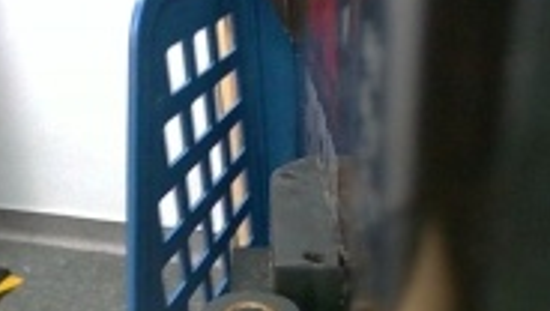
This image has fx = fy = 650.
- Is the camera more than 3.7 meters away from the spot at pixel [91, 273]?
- No
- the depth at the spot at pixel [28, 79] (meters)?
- Approx. 1.624 meters
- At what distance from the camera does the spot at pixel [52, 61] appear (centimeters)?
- Approx. 158.1 centimeters
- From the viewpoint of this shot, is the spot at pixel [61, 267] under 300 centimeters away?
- Yes
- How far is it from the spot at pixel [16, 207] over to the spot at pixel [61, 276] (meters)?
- Approx. 0.300 meters
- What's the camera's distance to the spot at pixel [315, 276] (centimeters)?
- Approx. 8.4 centimeters
